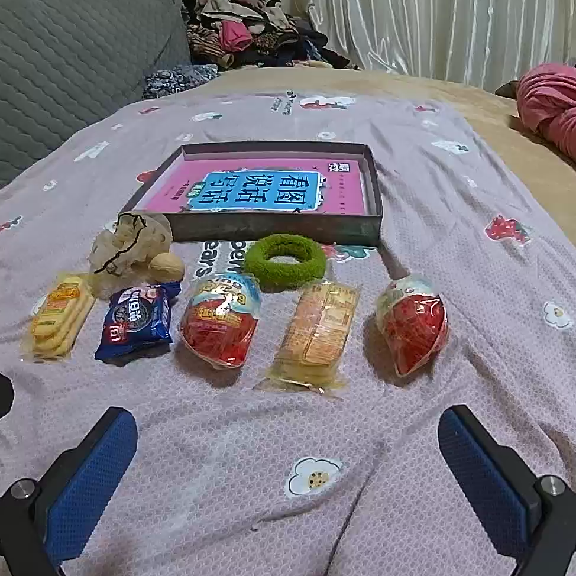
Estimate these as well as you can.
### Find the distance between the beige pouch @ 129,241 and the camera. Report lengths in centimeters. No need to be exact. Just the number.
33

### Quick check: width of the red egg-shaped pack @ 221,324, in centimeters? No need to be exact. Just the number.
5

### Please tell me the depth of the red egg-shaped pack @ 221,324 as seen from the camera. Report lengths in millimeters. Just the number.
235

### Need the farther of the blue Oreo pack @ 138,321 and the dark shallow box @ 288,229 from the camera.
dark shallow box

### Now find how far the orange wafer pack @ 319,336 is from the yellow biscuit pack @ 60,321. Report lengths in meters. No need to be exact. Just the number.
0.21

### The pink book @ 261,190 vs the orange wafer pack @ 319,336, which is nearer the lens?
orange wafer pack

